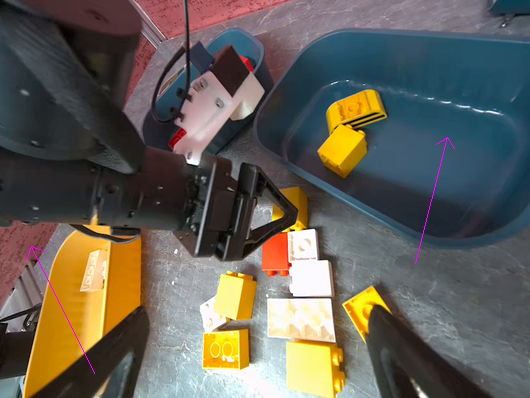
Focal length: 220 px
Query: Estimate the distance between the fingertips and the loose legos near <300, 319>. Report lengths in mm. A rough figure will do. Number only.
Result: 138
